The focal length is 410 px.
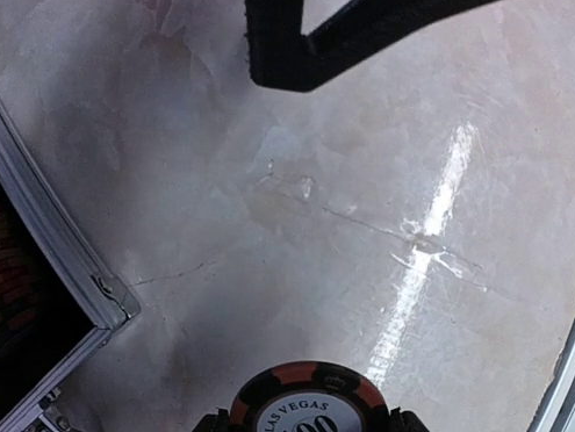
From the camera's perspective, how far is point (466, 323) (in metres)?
0.147

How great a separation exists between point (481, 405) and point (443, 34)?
0.156 m

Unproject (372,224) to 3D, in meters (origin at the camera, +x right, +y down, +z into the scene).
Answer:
(0.031, 0.003, 0.147)

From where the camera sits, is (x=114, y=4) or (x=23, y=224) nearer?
(x=23, y=224)

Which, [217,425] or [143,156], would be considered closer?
[217,425]

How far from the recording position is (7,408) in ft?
0.348

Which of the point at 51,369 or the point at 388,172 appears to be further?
the point at 388,172

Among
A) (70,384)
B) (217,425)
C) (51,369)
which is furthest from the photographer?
(70,384)

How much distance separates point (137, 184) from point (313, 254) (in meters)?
0.069

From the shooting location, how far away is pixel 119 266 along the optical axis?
0.470ft

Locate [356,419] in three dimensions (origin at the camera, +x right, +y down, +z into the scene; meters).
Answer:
(0.016, 0.048, 0.088)

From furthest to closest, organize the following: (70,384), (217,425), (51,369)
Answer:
(70,384), (51,369), (217,425)

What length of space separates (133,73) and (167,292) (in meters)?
0.085

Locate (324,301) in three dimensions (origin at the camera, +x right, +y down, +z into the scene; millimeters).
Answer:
(13, 31, 145)

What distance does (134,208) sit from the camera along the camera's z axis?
0.474 ft

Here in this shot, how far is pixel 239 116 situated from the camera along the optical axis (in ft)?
0.483

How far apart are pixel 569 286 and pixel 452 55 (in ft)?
0.368

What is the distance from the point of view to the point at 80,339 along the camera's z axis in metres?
0.111

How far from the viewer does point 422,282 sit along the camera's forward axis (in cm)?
14.7

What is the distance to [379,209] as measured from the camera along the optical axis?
0.147m

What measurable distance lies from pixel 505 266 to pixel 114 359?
0.158 metres

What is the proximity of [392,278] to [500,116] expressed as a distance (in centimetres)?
8.1

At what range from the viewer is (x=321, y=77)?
8.7 cm
